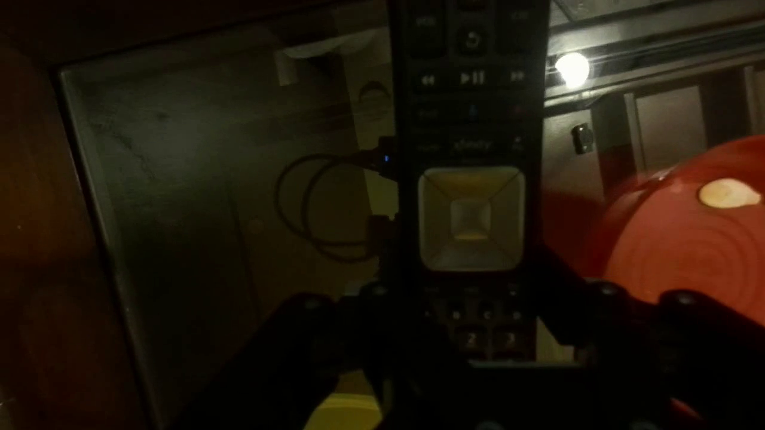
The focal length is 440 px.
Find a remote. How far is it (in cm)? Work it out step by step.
Pixel: (468, 43)
Edges: (398, 180), (539, 180)
Span in pixels = 539 − 398 = 141 px
True span ≈ 4.5 cm
Depth = focal length × true span / span in pixels = 440 × 4.5 / 141 = 14.0 cm
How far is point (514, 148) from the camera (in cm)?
13.6
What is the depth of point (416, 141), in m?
0.14
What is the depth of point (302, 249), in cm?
30.0
